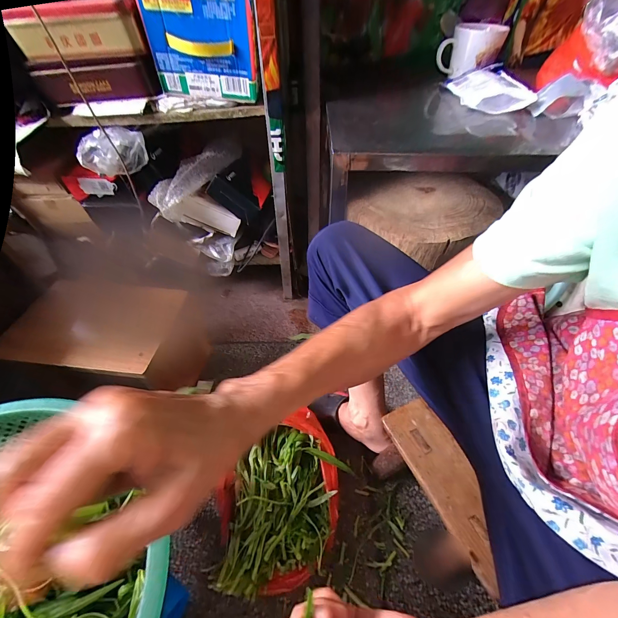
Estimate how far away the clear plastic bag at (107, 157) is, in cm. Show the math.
Endpoints: (75, 155), (148, 155)
True size ≈ 14.0 cm
Size in the image = 148 - 75 = 73 px
Focal length ≈ 300 px
Distance = focal length * true size / size in the image = 300 * 14.0 / 73 = 57.5 cm
